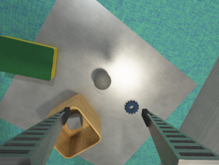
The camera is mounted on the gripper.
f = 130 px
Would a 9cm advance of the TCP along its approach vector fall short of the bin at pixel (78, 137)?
yes
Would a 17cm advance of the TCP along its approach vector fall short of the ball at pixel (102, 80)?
no
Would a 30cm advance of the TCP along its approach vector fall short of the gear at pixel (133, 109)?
no
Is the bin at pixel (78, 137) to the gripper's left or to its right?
Hmm, left.
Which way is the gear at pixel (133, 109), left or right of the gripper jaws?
Confirmed: right.
